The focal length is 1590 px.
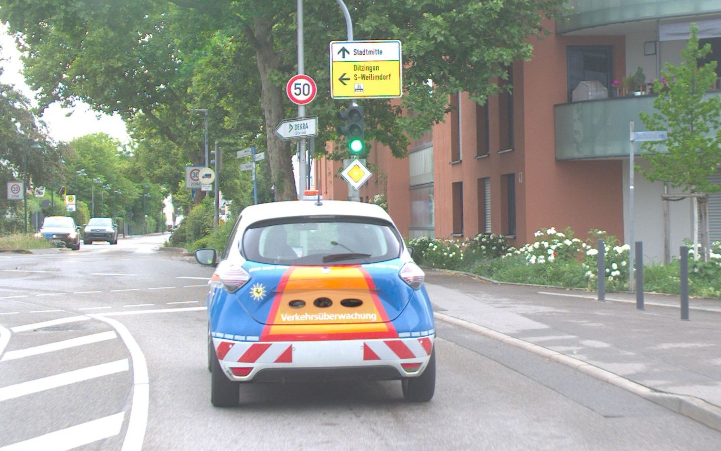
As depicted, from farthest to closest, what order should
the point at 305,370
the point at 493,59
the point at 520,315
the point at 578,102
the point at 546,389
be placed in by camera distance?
the point at 578,102 → the point at 493,59 → the point at 520,315 → the point at 546,389 → the point at 305,370

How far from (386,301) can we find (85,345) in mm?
7670

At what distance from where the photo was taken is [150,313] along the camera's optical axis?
75.8ft

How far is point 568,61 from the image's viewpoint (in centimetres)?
3636

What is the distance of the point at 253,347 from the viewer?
11141 millimetres

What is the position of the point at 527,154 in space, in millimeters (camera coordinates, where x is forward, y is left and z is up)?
(37596, -3964, 1665)

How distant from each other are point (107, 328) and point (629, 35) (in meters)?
19.6

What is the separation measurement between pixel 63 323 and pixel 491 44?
44.3 ft

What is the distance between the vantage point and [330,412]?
11508 millimetres

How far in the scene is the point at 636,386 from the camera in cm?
1295

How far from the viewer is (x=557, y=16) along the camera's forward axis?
36.3m

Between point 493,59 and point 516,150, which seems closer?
point 493,59

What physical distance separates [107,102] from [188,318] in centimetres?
4069

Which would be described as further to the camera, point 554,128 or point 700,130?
point 554,128

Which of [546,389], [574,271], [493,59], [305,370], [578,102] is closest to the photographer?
[305,370]

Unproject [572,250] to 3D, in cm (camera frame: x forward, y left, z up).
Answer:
(2949, -395, -47)

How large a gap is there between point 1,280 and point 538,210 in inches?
480

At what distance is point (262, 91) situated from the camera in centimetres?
3961

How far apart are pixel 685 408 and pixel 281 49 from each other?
25955mm

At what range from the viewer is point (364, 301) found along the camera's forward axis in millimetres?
11207

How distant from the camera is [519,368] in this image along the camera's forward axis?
47.9 feet

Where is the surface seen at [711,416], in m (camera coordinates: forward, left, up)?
(10.88, -2.42, -1.30)

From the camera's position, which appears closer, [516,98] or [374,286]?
[374,286]
